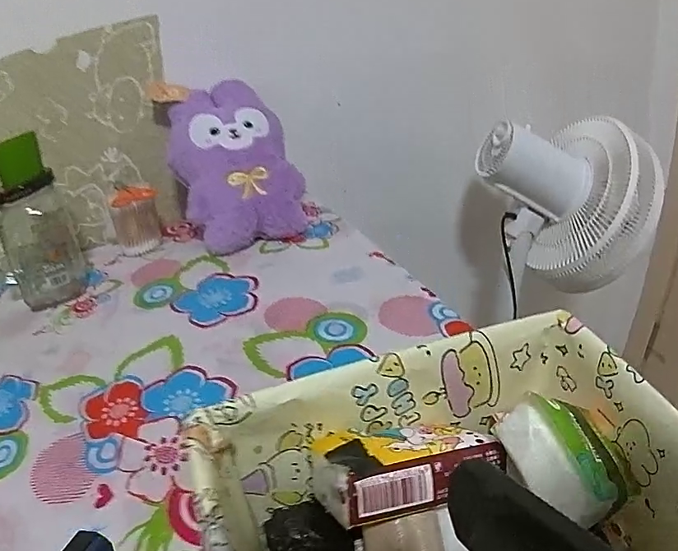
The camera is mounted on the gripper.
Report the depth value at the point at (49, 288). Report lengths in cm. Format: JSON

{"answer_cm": 47.4}

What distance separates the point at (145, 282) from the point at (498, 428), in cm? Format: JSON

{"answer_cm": 42.5}

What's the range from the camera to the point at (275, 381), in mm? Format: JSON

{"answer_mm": 357}

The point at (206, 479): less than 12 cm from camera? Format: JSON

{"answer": false}

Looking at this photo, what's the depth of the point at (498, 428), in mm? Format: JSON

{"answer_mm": 185}

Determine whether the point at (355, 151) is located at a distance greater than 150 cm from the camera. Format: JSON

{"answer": false}

